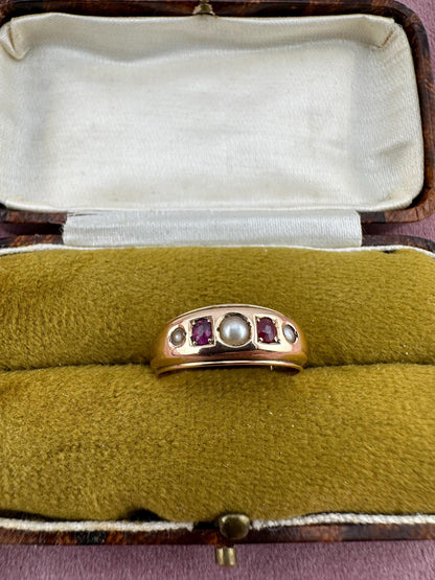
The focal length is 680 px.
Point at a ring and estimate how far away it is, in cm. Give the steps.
Pixel: (230, 340)
Edge pixels: (155, 344), (303, 338)
Size in the image = sqrt((303 - 155)^2 + (344 - 338)^2) = 148 px
Actual size ≈ 2.0 cm
Distance = focal length * actual size / size in the image = 680 * 2.0 / 148 = 9.2 cm
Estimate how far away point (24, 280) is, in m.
0.113
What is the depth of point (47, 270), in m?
0.115
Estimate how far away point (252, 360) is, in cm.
9.0
